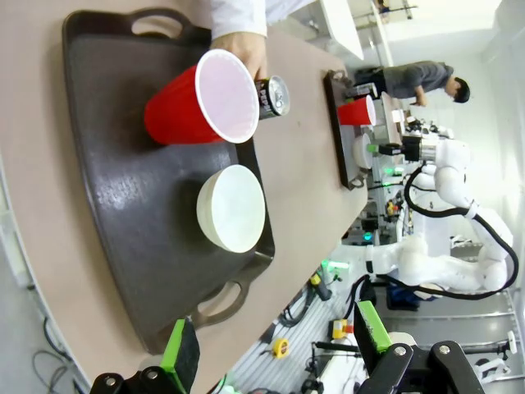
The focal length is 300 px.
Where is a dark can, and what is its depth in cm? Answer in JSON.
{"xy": [272, 96], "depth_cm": 38.0}
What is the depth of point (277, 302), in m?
0.550
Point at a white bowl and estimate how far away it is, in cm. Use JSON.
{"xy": [234, 208], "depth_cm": 38.0}
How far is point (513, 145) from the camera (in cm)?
306.3
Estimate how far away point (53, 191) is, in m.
0.227
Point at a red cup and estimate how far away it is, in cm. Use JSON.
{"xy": [189, 102], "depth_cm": 25.0}
